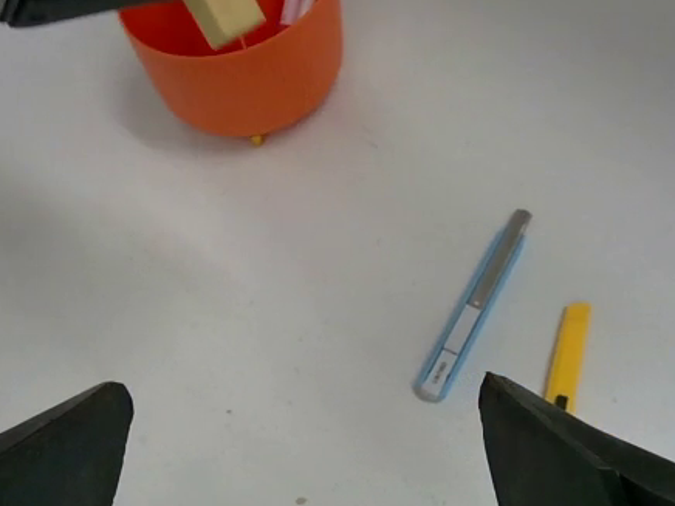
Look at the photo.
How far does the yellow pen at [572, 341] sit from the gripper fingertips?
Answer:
Approximately 257 mm
